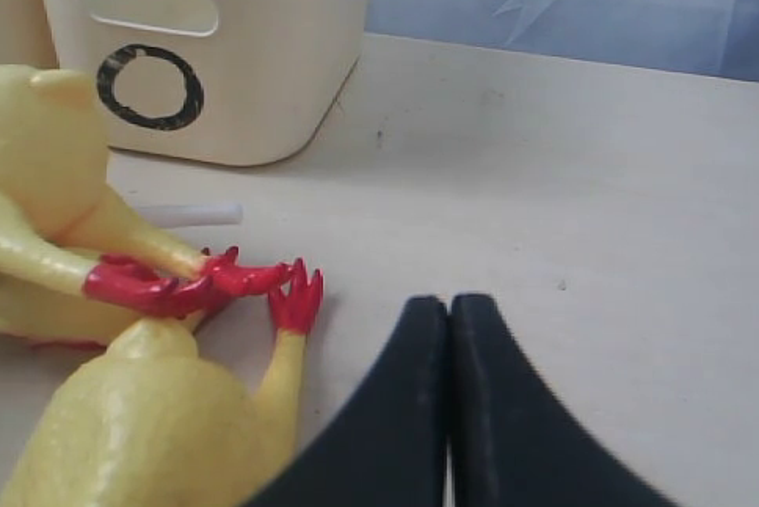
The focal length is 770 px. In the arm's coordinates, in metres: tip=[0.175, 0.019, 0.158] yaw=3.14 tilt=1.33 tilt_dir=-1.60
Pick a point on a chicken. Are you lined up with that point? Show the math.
Chicken: at (154, 443)
Going straight down, the gripper lands: below the picture
Error right in the picture: about -0.074 m
Error up in the picture: about 0.059 m
Picture right, in the arm's axes = (cos(yaw), sin(yaw)) = (cos(3.14), sin(3.14)) = (-1.000, 0.002)
Picture up, in the arm's axes = (-sin(yaw), cos(yaw)) = (-0.002, -1.000)
Move = error right * picture right + error up * picture up = -0.074 * (-1.000, 0.002) + 0.059 * (-0.002, -1.000) = (0.074, -0.059) m
Goal = tip + move = (0.175, 0.019) + (0.074, -0.059) = (0.249, -0.040) m
Length of the move = sqrt(0.074^2 + (-0.059)^2) = 0.095 m
Lined up (within 0.02 m)? 0.095 >= 0.02, so no
